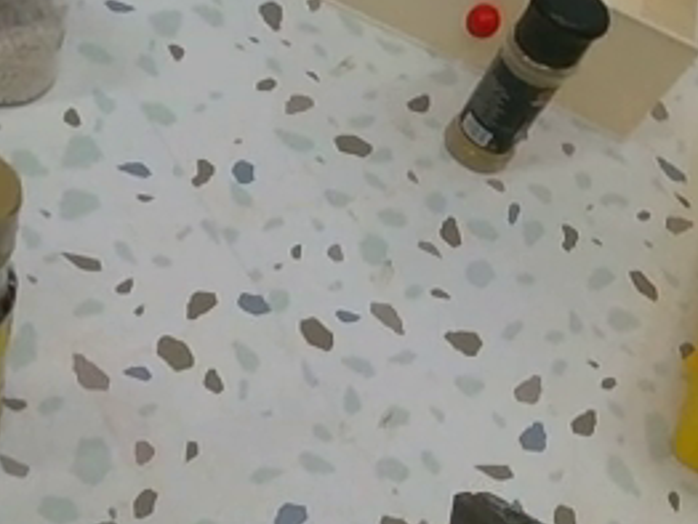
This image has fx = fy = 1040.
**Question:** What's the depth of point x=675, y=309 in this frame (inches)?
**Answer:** 23.2 inches

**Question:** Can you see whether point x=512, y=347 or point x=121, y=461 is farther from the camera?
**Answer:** Point x=512, y=347

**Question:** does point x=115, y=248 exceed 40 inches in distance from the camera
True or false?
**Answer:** False

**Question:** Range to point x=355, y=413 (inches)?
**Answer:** 18.5 inches

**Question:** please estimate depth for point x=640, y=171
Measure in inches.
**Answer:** 25.7 inches

